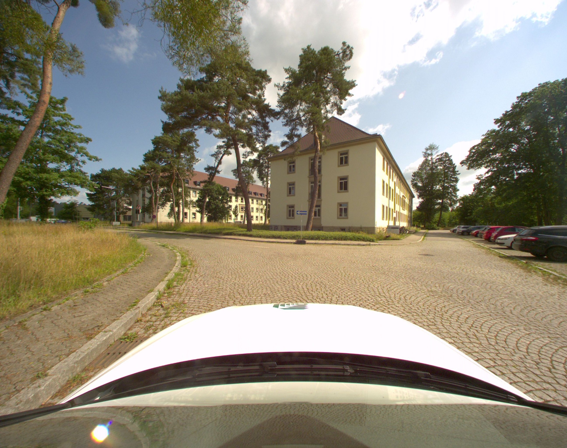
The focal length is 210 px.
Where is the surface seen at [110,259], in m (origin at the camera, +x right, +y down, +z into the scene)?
(-5.20, 1.06, 6.23)

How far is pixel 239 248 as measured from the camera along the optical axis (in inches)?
474

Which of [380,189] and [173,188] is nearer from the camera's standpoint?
[380,189]

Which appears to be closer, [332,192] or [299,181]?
[332,192]

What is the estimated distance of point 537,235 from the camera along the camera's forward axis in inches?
378

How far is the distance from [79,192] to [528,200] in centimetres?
6387

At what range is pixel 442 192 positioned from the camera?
6650cm

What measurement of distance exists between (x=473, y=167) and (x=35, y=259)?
64.0m

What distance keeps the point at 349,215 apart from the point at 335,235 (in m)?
11.0

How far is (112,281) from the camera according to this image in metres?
5.03

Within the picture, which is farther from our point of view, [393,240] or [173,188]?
[173,188]

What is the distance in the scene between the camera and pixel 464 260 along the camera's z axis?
8.97m

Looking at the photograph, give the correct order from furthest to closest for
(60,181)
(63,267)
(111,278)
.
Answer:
1. (60,181)
2. (111,278)
3. (63,267)

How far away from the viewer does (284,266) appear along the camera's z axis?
7.37m

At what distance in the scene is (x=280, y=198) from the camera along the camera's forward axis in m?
34.5

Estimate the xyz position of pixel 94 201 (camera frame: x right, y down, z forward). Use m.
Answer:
(-52.94, -5.69, 58.17)

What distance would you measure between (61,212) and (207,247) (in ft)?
250

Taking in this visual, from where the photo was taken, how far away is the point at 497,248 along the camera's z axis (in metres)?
13.8

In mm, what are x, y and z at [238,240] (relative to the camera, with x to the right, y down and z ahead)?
(-4099, 1453, 17611)

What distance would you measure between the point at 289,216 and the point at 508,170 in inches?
1400

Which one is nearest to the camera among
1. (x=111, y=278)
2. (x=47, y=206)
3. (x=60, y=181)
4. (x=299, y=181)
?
(x=111, y=278)

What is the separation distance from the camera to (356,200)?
2765 cm

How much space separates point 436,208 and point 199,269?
77551mm
